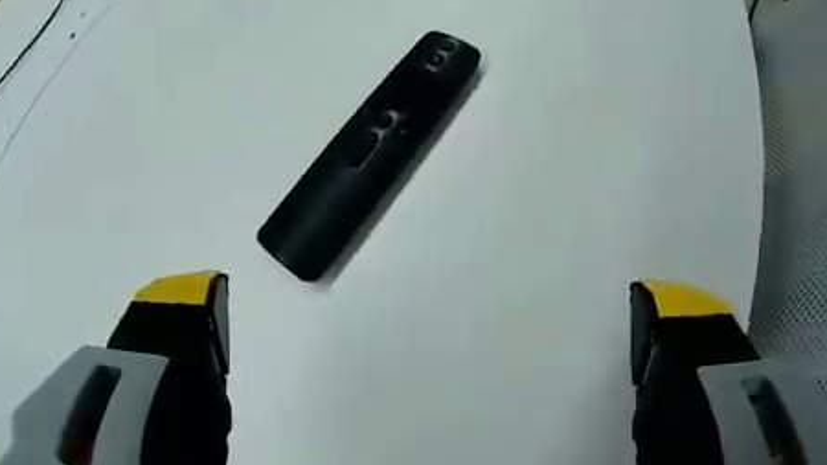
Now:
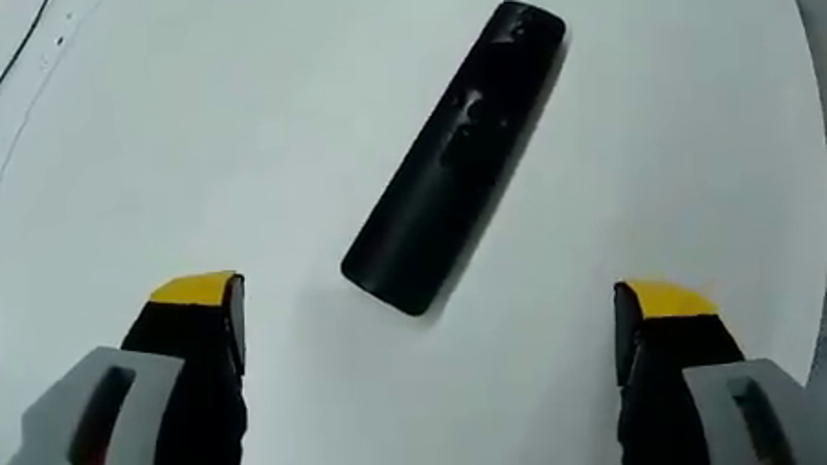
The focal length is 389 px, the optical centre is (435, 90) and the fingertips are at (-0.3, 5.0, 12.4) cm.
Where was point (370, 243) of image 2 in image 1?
[286, 222]
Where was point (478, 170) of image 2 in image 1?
[380, 173]
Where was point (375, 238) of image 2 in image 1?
[292, 218]
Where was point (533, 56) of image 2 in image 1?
[449, 81]
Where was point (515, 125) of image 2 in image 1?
[420, 139]
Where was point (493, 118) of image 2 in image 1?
[400, 131]
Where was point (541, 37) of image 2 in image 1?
[457, 65]
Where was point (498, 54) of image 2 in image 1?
[415, 77]
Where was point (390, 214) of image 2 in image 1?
[304, 201]
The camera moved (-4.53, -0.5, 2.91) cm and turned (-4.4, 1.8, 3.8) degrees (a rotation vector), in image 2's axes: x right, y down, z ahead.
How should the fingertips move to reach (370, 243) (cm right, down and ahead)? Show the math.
Match in image 1: (286, 222)
Lens distortion: too large to triangulate
Estimated depth ≈ 13.7 cm
Right of the camera ≈ -2.5 cm
Down from the camera ≈ 5.7 cm
Offset = (right, down, depth) − fingertips = (-2.5, 5.7, 13.7) − (-0.3, 5.0, 12.4) = (-2.2, 0.7, 1.3) cm
Would the fingertips close on that exact spot? maybe
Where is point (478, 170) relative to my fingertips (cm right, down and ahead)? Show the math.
Match in image 1: (380, 173)
Lens distortion: small
Without the rotation = (380, 173) rotated by (4.4, -1.8, -3.8) degrees = (373, 146)
Disparity in x = 373 − 478 = -105 px
Pixels from centre = 373 − 435 = -62 px
Depth = (focal length × move right − pixels from centre × move ahead) / disparity = (389 × (-4.53) − (-62) × 2.91) / (-105) = (-1762.17 − (-180.42)) / (-105) = -1581.75 / (-105) = 15.1 cm
Right of the camera = (x − centre x) × depth / focal length = (478 − 435) × 15.1 / 389 = 1.7 cm
Down from the camera = (y − centre y) × depth / focal length = (170 − 90) × 15.1 / 389 = 3.1 cm
Offset = (right, down, depth) − fingertips = (1.7, 3.1, 15.1) − (-0.3, 5.0, 12.4) = (2.0, -1.9, 2.7) cm
Would the fingertips close on that exact spot? no
